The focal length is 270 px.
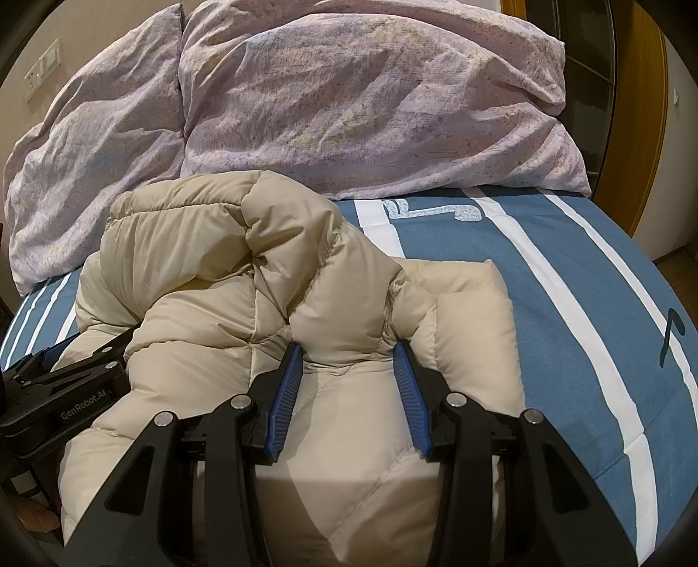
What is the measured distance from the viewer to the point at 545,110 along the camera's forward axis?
24.4cm

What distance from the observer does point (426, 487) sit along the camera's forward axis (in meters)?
0.06

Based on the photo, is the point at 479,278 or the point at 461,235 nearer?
the point at 479,278

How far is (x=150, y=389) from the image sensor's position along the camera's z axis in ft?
0.25

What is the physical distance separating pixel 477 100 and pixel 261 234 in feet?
0.85

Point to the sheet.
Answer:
(589, 327)

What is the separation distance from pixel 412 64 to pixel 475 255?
19.8 centimetres

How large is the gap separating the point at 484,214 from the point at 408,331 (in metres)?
0.20

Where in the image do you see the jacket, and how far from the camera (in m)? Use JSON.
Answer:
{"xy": [262, 284], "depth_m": 0.114}

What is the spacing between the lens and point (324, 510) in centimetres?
6.2

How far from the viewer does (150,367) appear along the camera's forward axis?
8.4 cm

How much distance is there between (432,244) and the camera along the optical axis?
0.721 ft

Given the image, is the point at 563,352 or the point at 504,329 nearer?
the point at 504,329

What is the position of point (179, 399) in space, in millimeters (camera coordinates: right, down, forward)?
(-63, 44, 78)

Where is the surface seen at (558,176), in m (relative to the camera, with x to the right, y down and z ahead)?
(0.288, -0.146, 0.265)

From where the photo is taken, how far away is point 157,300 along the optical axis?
10.9 centimetres

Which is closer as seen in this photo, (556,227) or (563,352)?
(563,352)

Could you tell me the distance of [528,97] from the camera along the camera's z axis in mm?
227

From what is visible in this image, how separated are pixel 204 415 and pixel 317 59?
0.960ft
